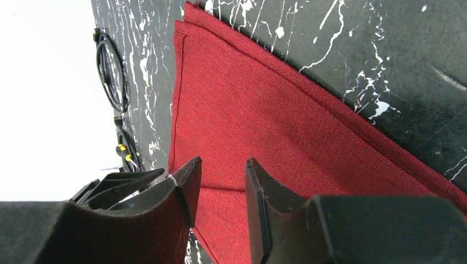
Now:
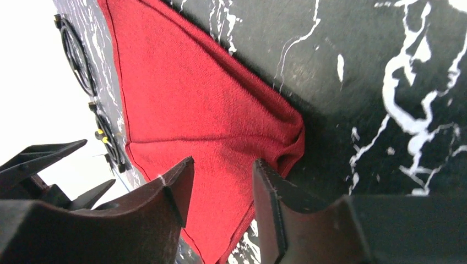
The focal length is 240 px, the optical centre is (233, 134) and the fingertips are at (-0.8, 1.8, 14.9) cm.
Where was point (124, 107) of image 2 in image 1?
[173, 140]
